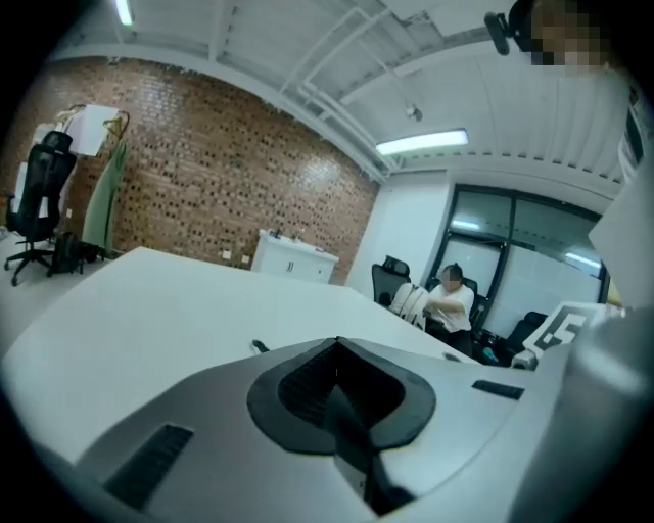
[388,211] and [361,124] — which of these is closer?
[361,124]

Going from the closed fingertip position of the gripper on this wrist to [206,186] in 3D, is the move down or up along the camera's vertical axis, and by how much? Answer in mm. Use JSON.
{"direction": "up", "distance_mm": 891}

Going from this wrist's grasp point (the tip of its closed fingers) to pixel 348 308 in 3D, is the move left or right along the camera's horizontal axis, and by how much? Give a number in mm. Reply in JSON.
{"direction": "right", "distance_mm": 40}

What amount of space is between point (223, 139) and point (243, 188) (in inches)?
25.26

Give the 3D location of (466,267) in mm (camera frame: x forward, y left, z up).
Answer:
(1786, -1876, -80)

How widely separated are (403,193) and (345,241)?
1321 millimetres

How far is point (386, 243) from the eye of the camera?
98.71 inches

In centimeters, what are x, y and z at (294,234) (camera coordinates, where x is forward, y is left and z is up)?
(215.7, 54.7, 38.7)

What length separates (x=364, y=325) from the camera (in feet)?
1.25

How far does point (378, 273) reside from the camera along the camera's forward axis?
1494 millimetres

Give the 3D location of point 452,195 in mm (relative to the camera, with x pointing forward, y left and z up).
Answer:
(1974, -1869, 1037)

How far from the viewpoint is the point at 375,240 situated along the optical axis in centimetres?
269.6

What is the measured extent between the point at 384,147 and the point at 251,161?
1.73 m

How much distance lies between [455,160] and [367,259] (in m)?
2.17

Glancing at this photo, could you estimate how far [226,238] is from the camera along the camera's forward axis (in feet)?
5.39

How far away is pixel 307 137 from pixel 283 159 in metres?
0.51

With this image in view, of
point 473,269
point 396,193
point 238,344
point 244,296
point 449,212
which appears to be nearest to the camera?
point 238,344

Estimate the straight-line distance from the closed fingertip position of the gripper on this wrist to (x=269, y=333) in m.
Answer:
0.18

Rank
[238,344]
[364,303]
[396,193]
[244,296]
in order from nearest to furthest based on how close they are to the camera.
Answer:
[238,344] < [244,296] < [364,303] < [396,193]

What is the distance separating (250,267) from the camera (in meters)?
1.91

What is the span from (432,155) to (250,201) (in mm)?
2807

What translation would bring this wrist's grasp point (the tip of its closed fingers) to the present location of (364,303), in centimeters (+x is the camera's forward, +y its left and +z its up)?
(44.8, -10.8, -10.5)

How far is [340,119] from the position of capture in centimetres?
163.2

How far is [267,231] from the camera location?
6.268ft

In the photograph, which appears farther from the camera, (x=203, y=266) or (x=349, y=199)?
(x=349, y=199)

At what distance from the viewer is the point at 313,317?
1.102ft
